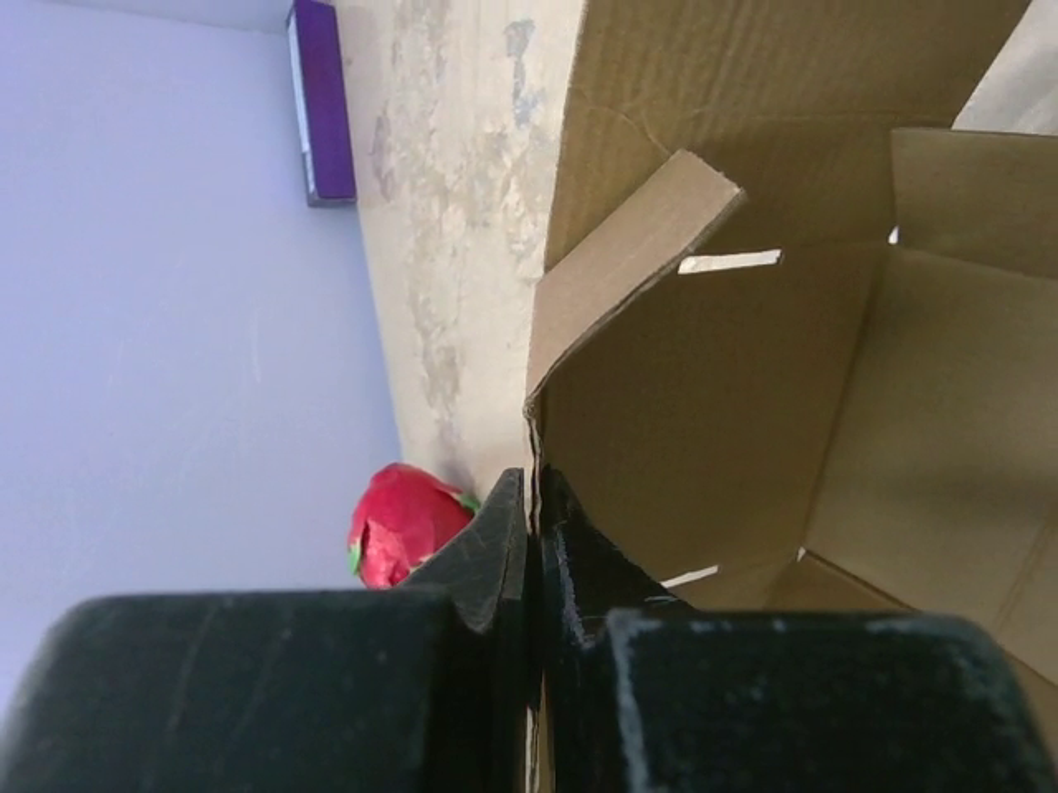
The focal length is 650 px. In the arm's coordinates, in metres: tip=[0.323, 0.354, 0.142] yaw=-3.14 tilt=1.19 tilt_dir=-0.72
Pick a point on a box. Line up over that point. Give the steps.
Box: pixel (817, 428)
Going straight down, the gripper lands at: (790, 438)
Error right in the image ≈ -0.003 m
Error up in the image ≈ 0.001 m
Image right, in the arm's axes = (cos(yaw), sin(yaw)) = (cos(-3.14), sin(-3.14)) = (-1.000, -0.002)
Image up, in the arm's axes = (-sin(yaw), cos(yaw)) = (0.002, -1.000)
Move = error right × image right + error up × image up = -0.003 × (-1.000, -0.002) + 0.001 × (0.002, -1.000) = (0.003, -0.001) m
New position = tip + move = (0.323, 0.354) + (0.003, -0.001) = (0.326, 0.353) m
Distance to move = √(0.003² + (-0.001)²) = 0.003 m
Already lined up (within 0.02 m)? 0.003 < 0.02, so yes
